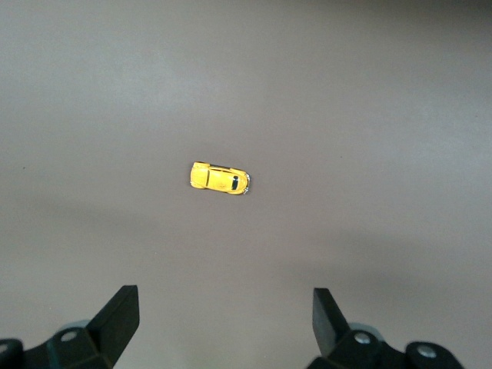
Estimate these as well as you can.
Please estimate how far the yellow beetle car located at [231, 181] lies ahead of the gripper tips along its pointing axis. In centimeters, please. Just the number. 37.3
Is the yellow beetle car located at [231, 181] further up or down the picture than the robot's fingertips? up
